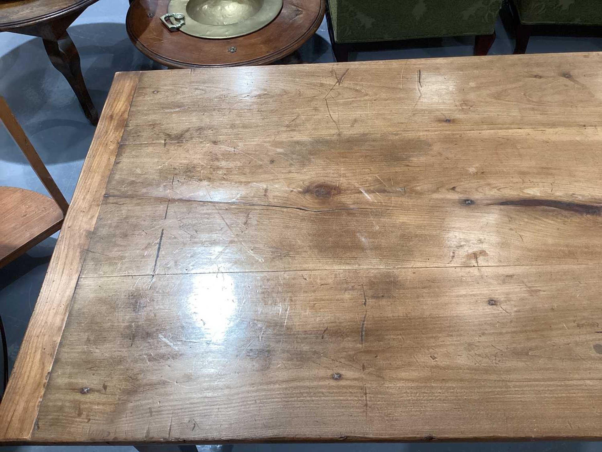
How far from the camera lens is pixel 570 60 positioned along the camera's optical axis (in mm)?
977

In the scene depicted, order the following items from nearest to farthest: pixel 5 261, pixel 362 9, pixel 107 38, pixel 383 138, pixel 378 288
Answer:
pixel 378 288 < pixel 383 138 < pixel 5 261 < pixel 362 9 < pixel 107 38

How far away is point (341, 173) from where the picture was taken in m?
0.84

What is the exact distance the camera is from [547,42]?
6.57ft

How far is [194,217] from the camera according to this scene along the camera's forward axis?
31.1 inches

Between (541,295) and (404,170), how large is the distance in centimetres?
30

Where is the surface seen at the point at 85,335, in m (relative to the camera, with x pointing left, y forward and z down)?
(0.31, 0.68, 0.16)

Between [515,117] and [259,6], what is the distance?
1086 millimetres

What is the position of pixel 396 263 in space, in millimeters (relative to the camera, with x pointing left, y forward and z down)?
(-146, 728, 57)

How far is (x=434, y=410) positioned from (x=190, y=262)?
1.34 ft

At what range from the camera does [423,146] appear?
861mm

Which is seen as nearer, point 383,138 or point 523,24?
point 383,138

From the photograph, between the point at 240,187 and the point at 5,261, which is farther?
the point at 5,261

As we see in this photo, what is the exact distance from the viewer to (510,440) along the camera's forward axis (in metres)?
0.60

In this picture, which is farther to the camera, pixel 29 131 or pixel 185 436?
pixel 29 131

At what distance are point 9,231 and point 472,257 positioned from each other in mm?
1240

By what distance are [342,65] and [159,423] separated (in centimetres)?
76

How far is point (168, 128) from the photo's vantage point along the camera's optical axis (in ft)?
2.98

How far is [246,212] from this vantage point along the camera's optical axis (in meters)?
0.79

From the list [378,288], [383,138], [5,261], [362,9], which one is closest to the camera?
[378,288]

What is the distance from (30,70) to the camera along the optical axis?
2.01 meters

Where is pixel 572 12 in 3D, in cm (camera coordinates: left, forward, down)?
(-99, 174, -78)

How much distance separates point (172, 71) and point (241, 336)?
621 mm
